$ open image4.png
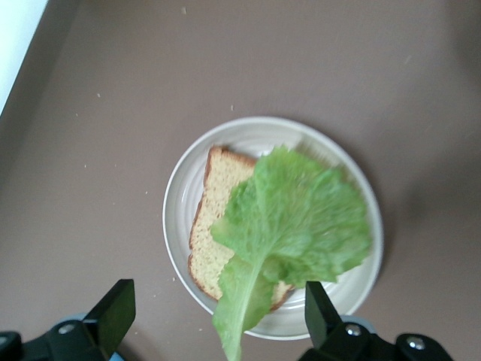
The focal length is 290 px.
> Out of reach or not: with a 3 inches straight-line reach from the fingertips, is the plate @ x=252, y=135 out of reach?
yes
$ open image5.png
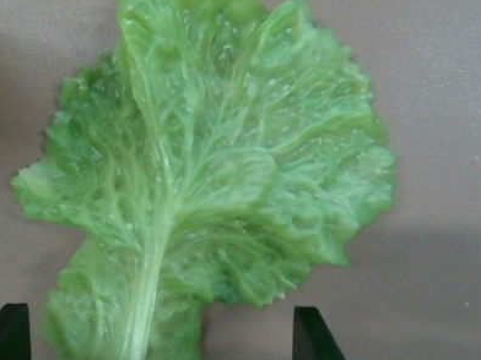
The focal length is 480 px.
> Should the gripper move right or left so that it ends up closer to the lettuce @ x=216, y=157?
right
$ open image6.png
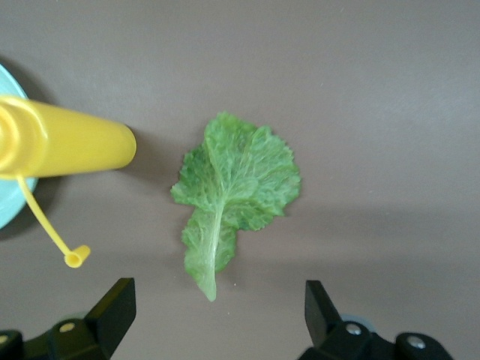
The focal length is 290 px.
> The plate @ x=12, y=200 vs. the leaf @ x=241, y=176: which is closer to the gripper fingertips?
leaf
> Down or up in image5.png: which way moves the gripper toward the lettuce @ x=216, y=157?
up
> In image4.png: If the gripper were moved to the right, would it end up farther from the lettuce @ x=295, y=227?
no
